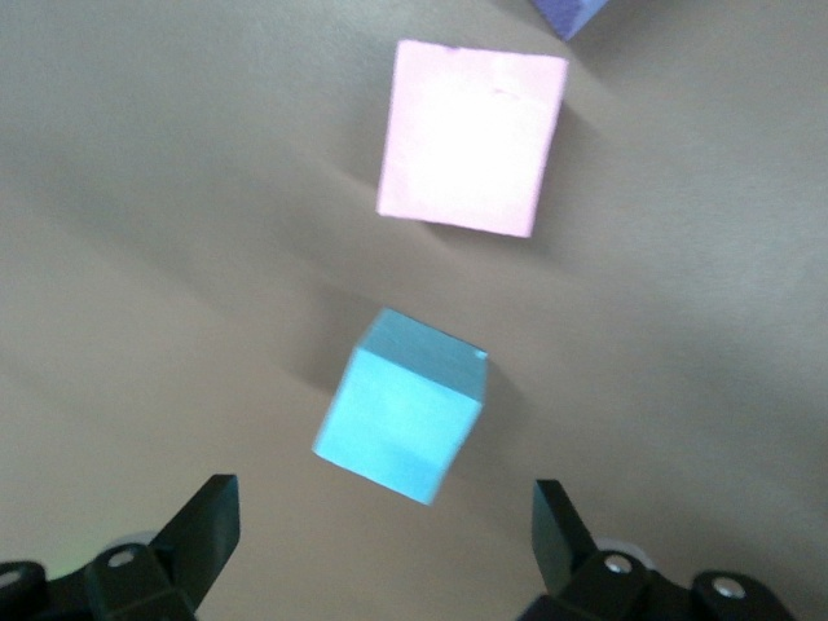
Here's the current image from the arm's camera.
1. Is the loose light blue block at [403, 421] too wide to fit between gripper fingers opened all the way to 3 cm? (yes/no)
Yes.
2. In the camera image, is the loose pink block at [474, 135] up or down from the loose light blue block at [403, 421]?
up
